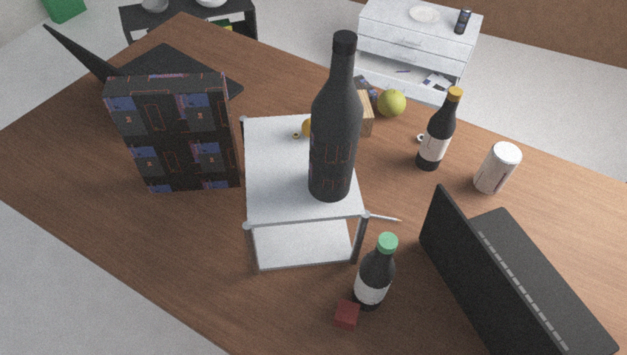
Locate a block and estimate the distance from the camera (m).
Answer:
[346, 315], 0.714 m

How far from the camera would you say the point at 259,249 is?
2.690 feet

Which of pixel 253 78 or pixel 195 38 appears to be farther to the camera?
pixel 195 38

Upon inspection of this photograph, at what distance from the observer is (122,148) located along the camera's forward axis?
38.90 inches

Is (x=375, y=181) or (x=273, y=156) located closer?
(x=273, y=156)

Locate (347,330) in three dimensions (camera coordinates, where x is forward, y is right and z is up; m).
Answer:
(0.736, 0.064, -0.285)

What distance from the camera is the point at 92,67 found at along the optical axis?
3.324 feet

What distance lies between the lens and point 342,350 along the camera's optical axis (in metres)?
0.71

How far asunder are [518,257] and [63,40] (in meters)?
1.14

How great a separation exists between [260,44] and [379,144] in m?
0.55

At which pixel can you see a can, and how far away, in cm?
(497, 167), 86.5 cm

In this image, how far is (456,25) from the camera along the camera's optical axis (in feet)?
6.57

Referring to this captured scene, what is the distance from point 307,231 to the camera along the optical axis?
84.9 cm

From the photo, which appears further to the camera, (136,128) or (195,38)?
(195,38)

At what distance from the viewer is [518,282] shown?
79.4cm

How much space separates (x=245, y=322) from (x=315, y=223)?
24.9cm

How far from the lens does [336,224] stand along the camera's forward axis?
0.86 m

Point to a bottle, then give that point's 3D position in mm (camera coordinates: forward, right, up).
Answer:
(336,124), at (538, 31, 72)

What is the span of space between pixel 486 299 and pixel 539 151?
0.55 metres

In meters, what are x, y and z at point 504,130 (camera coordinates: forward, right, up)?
(2.327, 1.129, 0.277)
